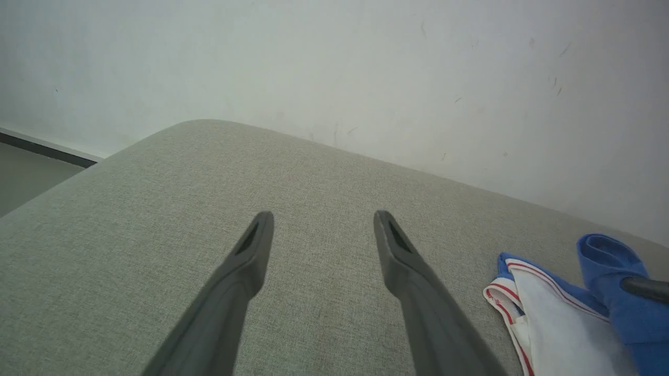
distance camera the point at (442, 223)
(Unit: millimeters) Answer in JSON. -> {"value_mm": 332}
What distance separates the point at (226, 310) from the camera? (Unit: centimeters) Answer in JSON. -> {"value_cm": 6.3}
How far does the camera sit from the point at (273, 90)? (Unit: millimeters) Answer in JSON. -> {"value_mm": 609}
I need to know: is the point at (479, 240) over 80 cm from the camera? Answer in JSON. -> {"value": false}
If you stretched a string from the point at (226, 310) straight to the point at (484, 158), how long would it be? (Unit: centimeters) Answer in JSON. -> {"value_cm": 66.7}
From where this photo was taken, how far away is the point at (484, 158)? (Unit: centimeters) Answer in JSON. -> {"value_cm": 59.6}
